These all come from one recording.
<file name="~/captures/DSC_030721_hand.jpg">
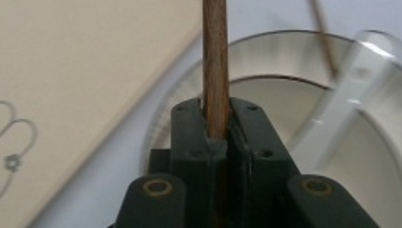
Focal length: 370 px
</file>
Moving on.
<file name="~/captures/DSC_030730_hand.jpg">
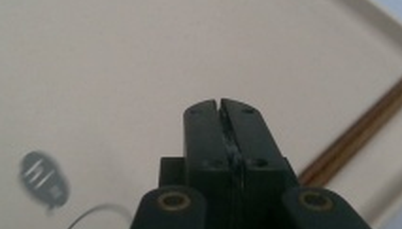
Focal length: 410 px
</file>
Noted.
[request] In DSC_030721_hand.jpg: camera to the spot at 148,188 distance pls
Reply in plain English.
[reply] That's 0.072 m.
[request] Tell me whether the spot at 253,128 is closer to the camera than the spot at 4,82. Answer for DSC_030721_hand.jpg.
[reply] yep
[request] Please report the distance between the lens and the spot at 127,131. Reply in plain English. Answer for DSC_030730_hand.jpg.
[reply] Maybe 0.203 m.
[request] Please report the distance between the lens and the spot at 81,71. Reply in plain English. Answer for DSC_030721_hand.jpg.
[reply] Estimated at 0.257 m.
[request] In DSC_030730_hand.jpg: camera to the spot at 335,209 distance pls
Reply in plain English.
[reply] 0.070 m, roughly.
